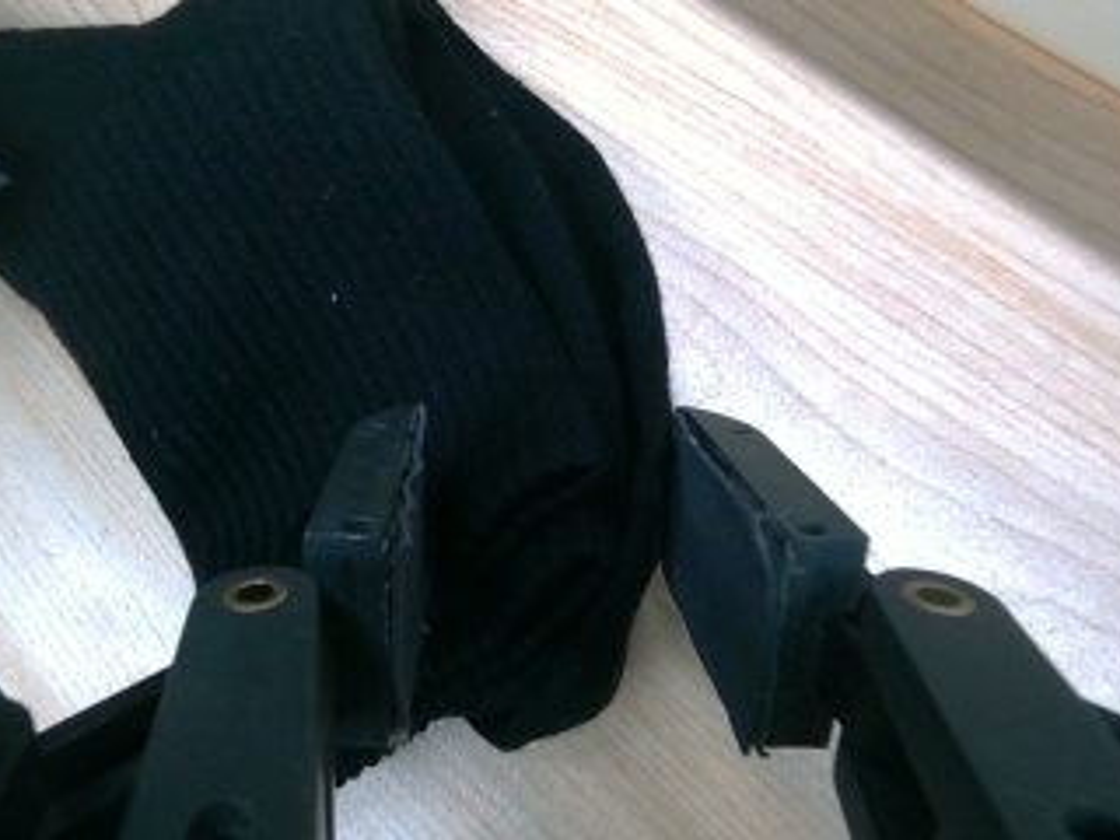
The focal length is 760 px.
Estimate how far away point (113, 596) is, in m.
0.146
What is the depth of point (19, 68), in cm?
12.7
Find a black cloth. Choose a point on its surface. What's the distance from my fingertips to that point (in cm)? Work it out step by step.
Where the fingertips would meet: pixel (542, 463), depth ≈ 11.2 cm
Black cloth: pixel (309, 232), depth ≈ 11.3 cm
Forward = object depth - fingertip depth = 11.3 - 11.2 = 0.1 cm
Right of the fingertips ≈ -3.4 cm
Down from the fingertips ≈ -3.4 cm
Straight-line distance = √(forward² + right² + down²) = √(0.1² + (-3.4)² + (-3.4)²) = 4.8 cm
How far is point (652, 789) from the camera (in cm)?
12.1
